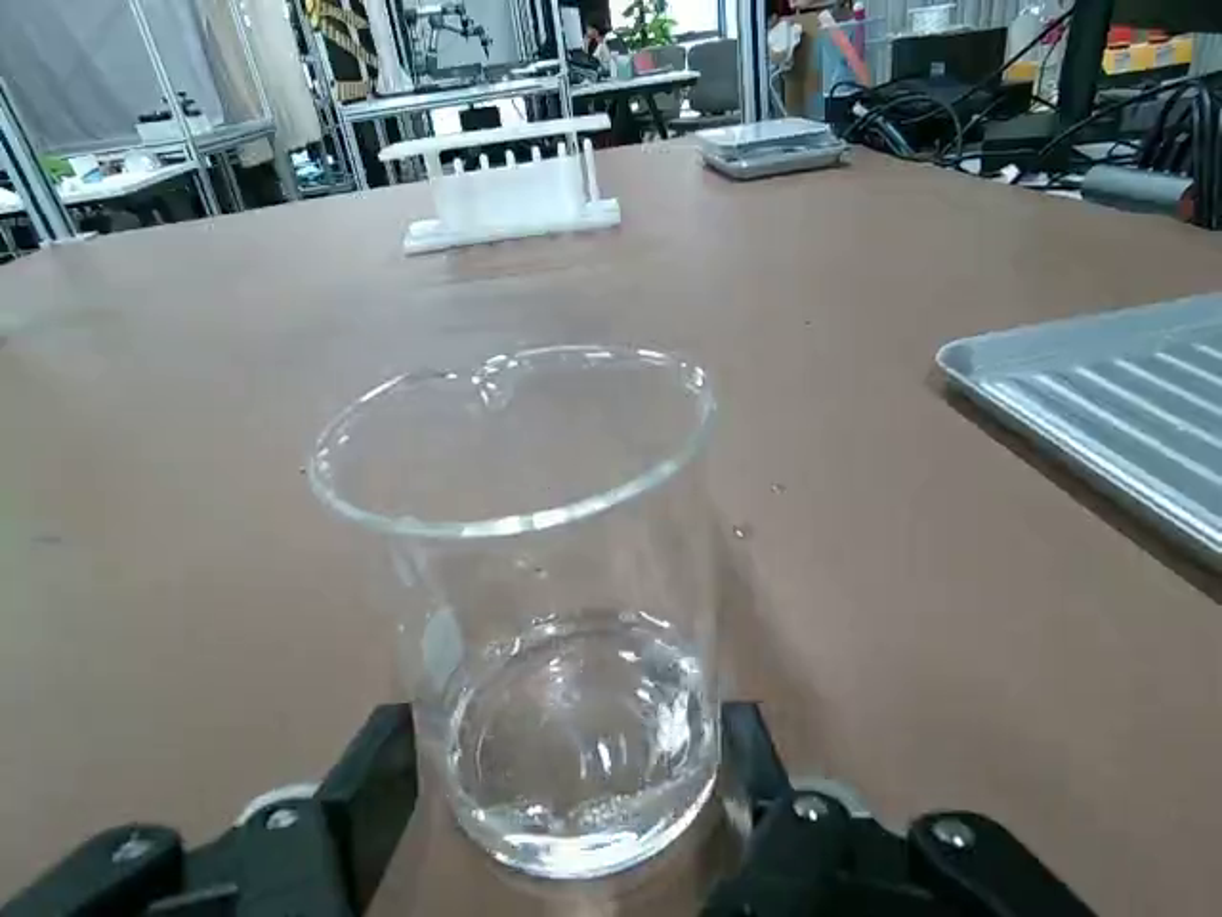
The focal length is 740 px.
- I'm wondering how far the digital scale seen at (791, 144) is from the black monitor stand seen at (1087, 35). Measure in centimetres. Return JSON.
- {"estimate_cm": 40.0}
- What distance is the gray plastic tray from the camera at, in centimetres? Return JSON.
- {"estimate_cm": 30.5}
